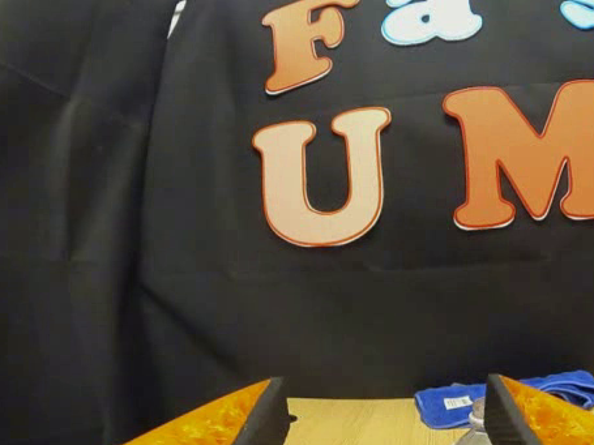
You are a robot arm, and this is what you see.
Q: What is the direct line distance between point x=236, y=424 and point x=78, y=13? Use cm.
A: 118.7 cm
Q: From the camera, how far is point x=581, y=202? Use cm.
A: 65.0 cm
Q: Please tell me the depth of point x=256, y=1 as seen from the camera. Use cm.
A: 118.3 cm
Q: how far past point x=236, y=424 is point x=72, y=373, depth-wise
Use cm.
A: 53.0 cm
